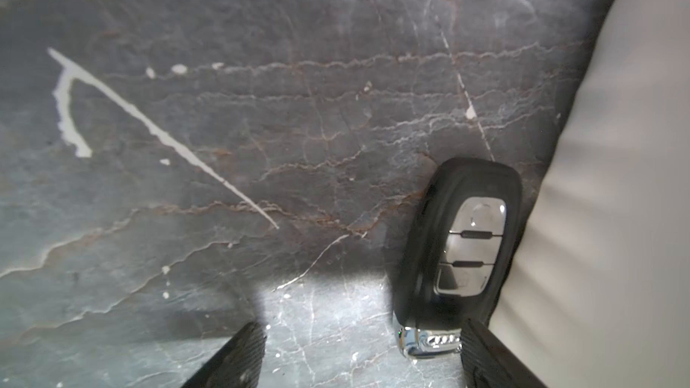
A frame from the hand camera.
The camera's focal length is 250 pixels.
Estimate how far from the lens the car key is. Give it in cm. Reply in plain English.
Around 8.6 cm.
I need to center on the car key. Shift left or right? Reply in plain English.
Right, judging by the image.
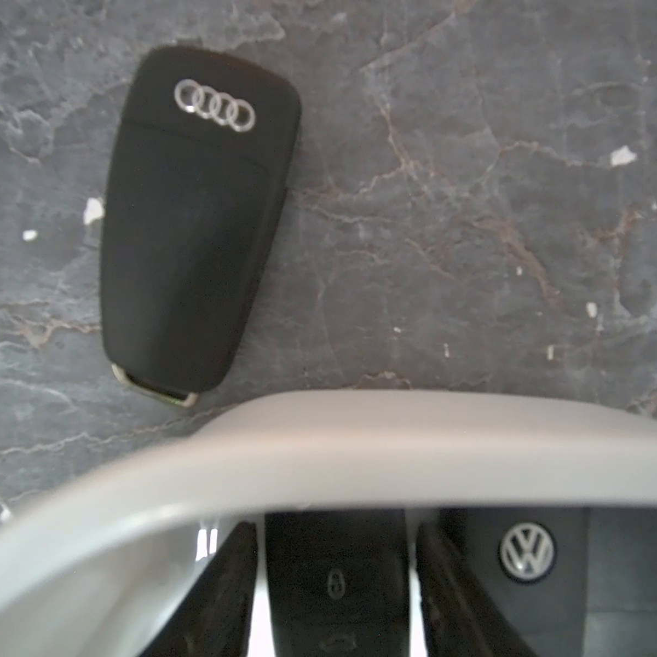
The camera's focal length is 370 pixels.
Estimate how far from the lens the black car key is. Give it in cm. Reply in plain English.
Around 7.3 cm.
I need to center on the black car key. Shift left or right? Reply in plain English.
Left, judging by the image.
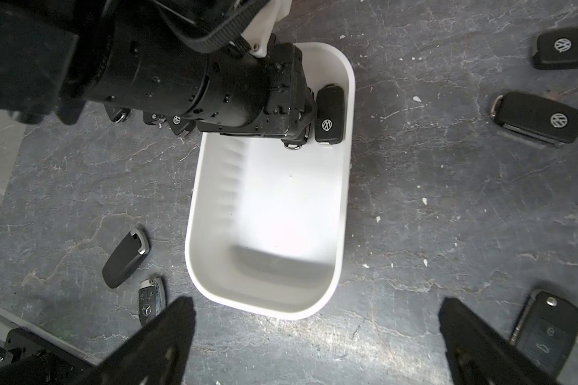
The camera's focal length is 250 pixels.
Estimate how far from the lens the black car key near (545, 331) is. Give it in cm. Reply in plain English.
Around 20.5 cm.
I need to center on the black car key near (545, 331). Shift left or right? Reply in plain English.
Right, judging by the image.
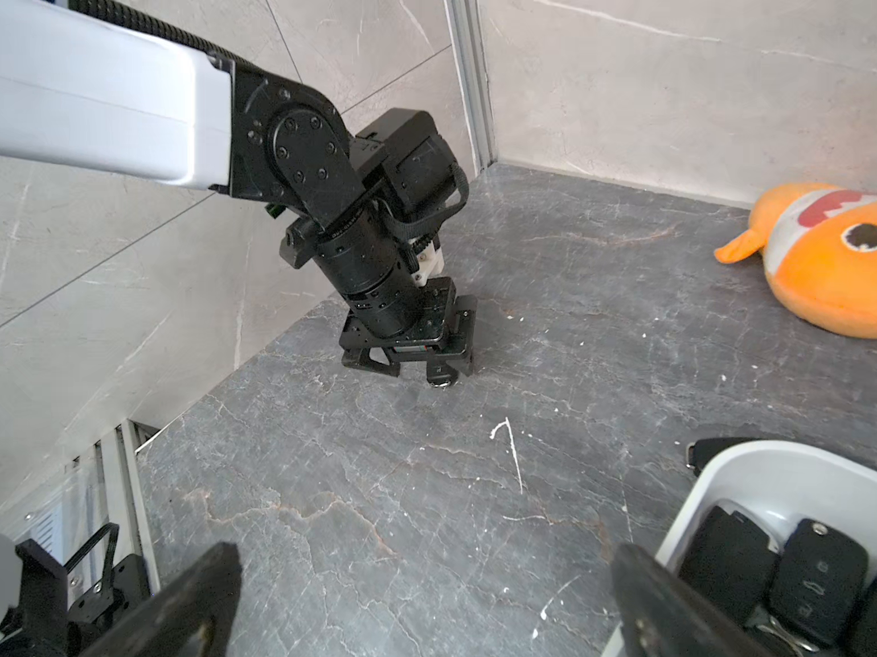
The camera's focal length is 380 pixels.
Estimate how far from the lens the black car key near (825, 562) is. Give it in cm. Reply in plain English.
Around 22.7 cm.
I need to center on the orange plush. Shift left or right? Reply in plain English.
Right, judging by the image.
